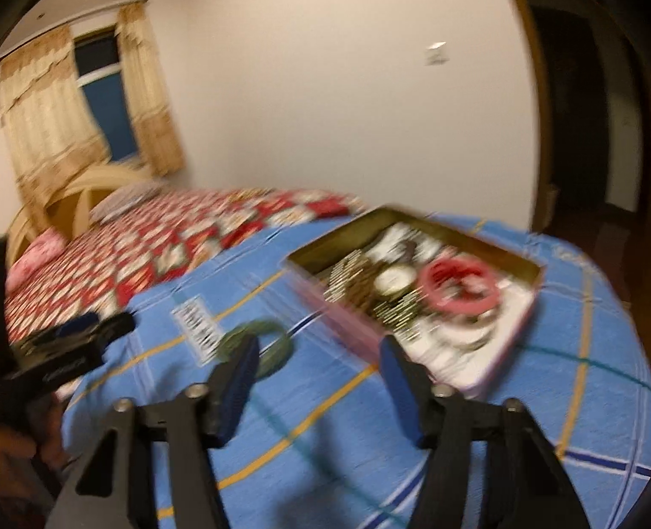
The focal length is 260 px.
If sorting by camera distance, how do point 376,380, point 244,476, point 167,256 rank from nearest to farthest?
point 244,476 < point 376,380 < point 167,256

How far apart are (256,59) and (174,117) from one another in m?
0.91

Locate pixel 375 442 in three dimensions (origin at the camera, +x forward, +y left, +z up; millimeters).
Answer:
(128, -31, -106)

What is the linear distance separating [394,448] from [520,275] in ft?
0.59

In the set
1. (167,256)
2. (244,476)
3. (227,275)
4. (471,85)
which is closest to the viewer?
(244,476)

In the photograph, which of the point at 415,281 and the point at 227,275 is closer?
the point at 415,281

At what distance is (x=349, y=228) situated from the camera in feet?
0.92

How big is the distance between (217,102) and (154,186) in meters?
0.95

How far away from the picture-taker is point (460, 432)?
54 mm

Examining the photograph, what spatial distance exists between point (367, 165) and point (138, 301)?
1356 mm

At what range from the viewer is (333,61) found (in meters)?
1.11

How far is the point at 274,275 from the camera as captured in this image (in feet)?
0.98

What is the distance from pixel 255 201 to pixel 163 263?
0.29 m

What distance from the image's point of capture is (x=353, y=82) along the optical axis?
3.715 ft

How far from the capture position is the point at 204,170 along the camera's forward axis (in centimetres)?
208.3

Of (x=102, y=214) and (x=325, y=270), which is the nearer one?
(x=325, y=270)

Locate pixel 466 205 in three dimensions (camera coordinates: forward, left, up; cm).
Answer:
(114.6, -70.2, 29.9)

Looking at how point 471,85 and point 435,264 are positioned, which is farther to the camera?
point 471,85

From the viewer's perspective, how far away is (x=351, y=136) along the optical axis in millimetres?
1339

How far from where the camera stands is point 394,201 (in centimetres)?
140.5

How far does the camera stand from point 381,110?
1.15m

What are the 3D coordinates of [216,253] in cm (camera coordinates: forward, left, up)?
(40.6, 18.0, 1.9)

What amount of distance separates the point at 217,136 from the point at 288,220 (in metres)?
2.14
